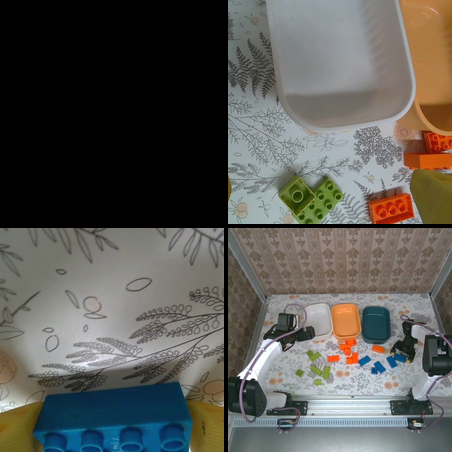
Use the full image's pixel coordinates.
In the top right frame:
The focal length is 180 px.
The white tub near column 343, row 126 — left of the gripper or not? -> No
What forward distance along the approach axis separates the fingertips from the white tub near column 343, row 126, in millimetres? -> Approximately 95 millimetres
